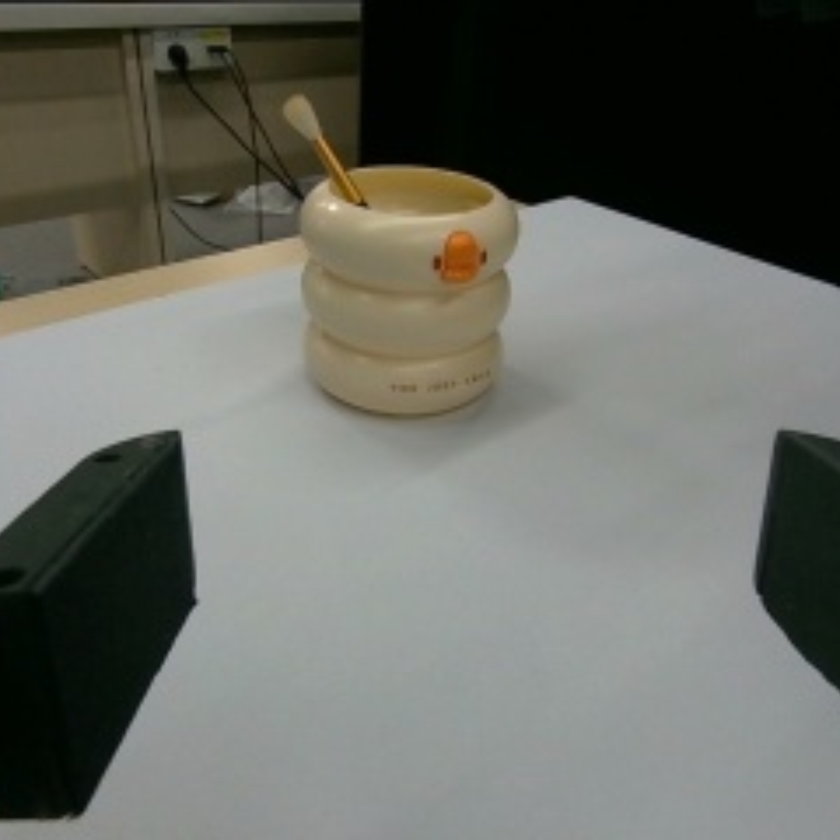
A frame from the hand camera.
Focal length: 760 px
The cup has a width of 3.9 inches.
